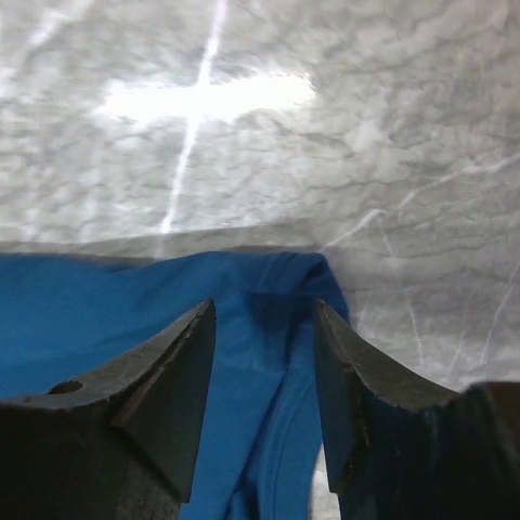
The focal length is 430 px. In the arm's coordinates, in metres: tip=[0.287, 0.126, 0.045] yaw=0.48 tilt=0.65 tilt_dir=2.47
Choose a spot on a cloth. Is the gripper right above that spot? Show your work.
Cloth: at (14, 324)
Spot straight below the gripper: (287, 281)
Error right in the image: about -0.146 m
Error up in the image: about -0.037 m
Image right, in the arm's axes = (cos(yaw), sin(yaw)) = (cos(0.48), sin(0.48)) = (0.887, 0.462)
Image up, in the arm's axes = (-sin(yaw), cos(yaw)) = (-0.462, 0.887)
Move = error right * image right + error up * image up = -0.146 * (0.887, 0.462) + (-0.037) * (-0.462, 0.887) = (-0.112, -0.100) m
Goal = tip + move = (0.287, 0.126) + (-0.112, -0.100) = (0.175, 0.026) m
Length of the move = sqrt((-0.112)^2 + (-0.100)^2) = 0.150 m
Lined up (within 0.02 m)? 0.150 >= 0.02, so no
